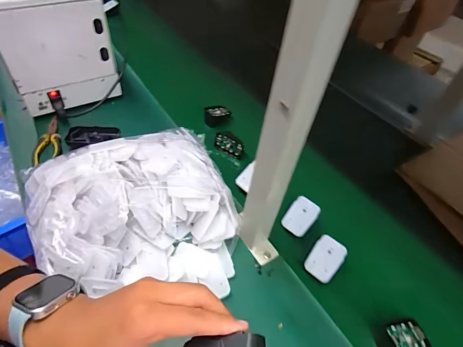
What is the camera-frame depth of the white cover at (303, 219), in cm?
55.2
